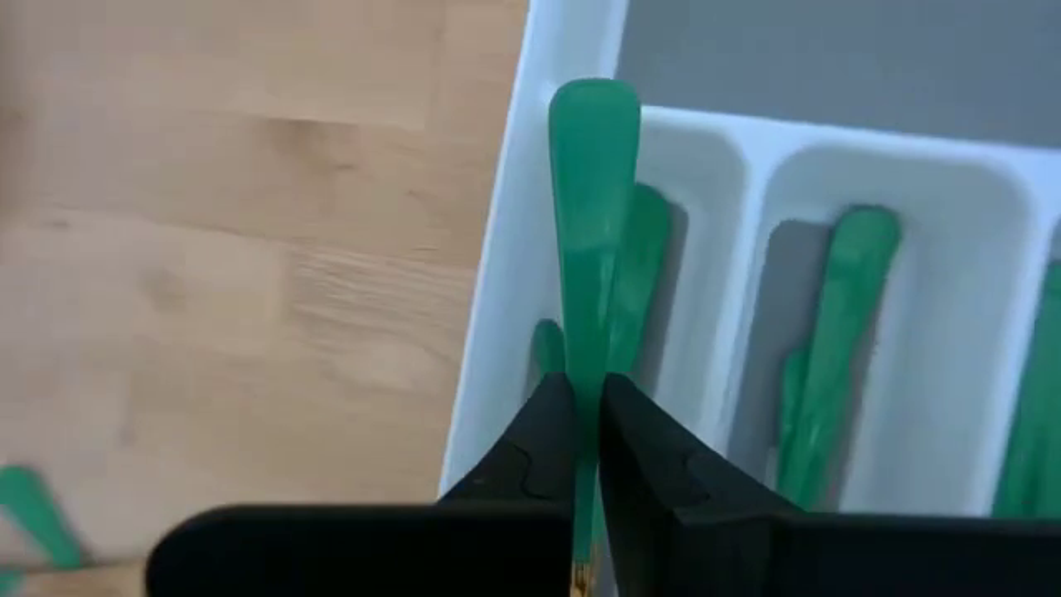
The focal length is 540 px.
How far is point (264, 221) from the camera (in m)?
0.207
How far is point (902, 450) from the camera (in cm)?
14.3
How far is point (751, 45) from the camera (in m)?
0.163
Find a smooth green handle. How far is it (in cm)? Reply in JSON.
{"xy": [594, 108], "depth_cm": 10.3}
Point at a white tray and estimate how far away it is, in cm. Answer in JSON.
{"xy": [912, 156], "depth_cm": 12.1}
